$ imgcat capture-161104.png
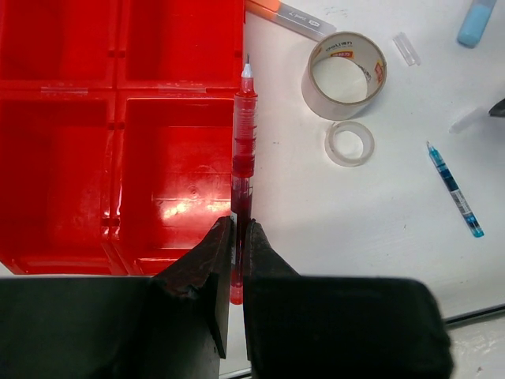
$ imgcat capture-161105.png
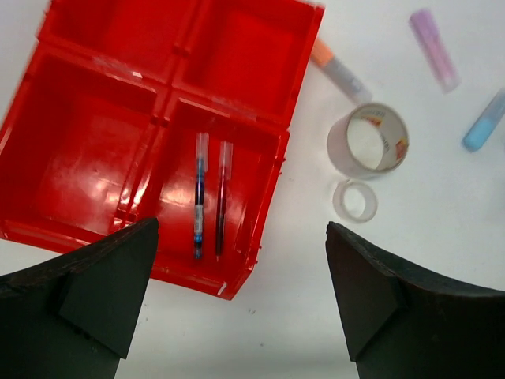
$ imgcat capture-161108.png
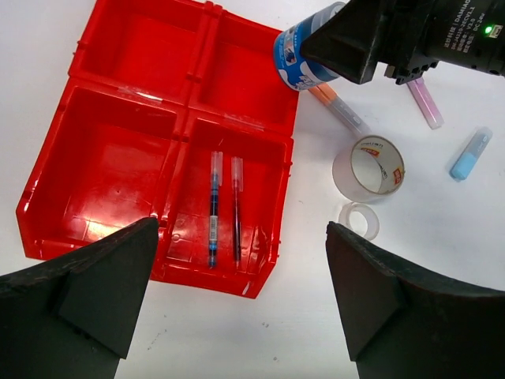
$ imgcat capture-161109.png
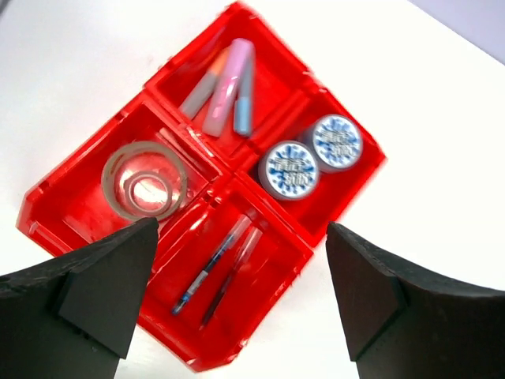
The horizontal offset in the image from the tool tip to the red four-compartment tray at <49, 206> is 7.4 in to the left.
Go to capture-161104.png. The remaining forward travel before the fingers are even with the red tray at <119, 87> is 6.9 in.
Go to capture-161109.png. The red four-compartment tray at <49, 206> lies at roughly 11.5 in from the camera.
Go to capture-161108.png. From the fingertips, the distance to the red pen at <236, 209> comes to 9.2 in.
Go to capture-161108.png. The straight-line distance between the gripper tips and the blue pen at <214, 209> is 9.0 in.
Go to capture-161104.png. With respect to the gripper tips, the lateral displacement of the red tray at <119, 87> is 4.8 in to the left.
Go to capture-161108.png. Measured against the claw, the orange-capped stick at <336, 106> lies right.
